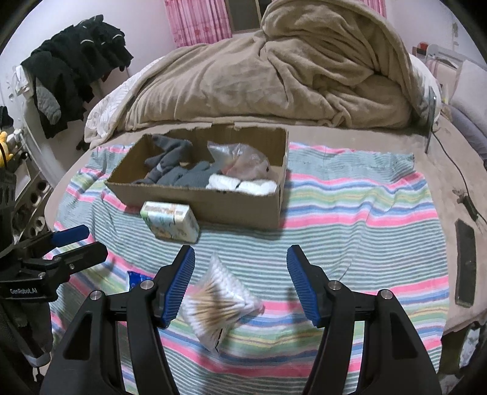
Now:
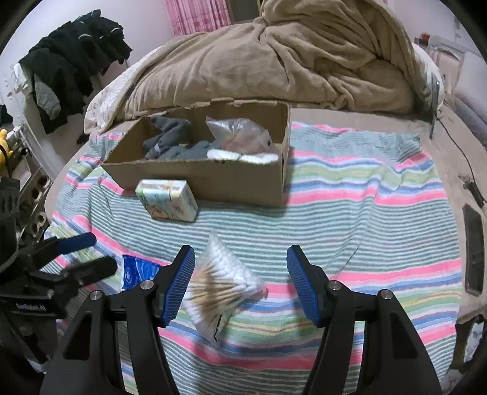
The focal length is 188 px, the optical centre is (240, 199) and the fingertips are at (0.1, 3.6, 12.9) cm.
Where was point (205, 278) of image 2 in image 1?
[207, 296]
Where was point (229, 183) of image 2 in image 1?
[229, 209]
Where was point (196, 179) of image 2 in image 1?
[198, 204]
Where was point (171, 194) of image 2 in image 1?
[175, 219]
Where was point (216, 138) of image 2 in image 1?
[217, 160]
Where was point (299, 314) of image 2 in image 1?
[293, 328]
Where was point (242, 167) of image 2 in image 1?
[241, 197]
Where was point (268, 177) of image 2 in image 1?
[265, 205]
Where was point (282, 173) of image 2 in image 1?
[278, 203]
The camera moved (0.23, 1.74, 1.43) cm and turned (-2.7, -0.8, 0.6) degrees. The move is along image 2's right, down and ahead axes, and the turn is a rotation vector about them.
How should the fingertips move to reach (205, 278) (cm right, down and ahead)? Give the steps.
Match in image 1: (207, 296)
Lens distortion: too large to triangulate
Depth ≈ 15.0 cm
Right of the camera ≈ -3.0 cm
Down from the camera ≈ 6.9 cm
From the fingertips = (right, down, depth) - fingertips = (-3.0, 6.9, 15.0) - (0.1, 3.6, 12.9) = (-3.1, 3.3, 2.1) cm
Would the fingertips close on that exact spot? no
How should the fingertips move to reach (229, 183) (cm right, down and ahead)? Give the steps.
Match in image 1: (229, 209)
Lens distortion: small
Corrected for the turn = (229, 209) rotated by (2.7, 0.8, -0.6) degrees = (232, 200)
Shift in y = 200 - 183 = 17 px
Pixels from centre = 200 - 199 = 1 px
Depth = (focal length × move down - pixels from centre × move ahead) / shift = (188 × 1.74 - 1 × 1.43) / 17 = (327.12 - 1.43) / 17 = 325.69 / 17 = 19.2 cm
Right of the camera = (x - centre x) × depth / focal length = (229 - 240) × 19.2 / 188 = -1.1 cm
Down from the camera = (y - centre y) × depth / focal length = (183 - 199) × 19.2 / 188 = -1.6 cm
From the fingertips = (right, down, depth) - fingertips = (-1.1, -1.6, 19.2) - (0.1, 3.6, 12.9) = (-1.2, -5.2, 6.3) cm
Would the fingertips close on that exact spot? no
